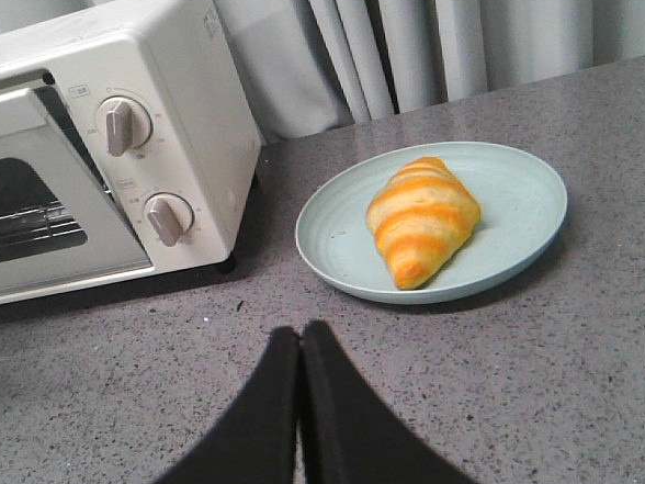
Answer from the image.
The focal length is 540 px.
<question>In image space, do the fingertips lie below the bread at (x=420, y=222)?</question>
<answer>yes</answer>
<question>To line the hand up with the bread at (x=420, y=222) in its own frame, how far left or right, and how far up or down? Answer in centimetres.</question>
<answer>right by 8.3 cm, then down by 6.2 cm</answer>
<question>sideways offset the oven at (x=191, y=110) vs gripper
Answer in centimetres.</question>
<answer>left by 8.0 cm</answer>
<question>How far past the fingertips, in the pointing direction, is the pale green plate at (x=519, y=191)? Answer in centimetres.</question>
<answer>29.9 cm</answer>
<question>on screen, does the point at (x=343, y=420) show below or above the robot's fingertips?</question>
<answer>below</answer>
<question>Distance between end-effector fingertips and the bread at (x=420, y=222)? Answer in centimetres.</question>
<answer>26.6 cm</answer>
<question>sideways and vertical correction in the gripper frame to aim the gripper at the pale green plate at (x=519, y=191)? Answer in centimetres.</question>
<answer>right by 17.1 cm, then down by 5.7 cm</answer>
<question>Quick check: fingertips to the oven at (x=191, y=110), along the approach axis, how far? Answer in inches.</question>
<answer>12.1 in</answer>
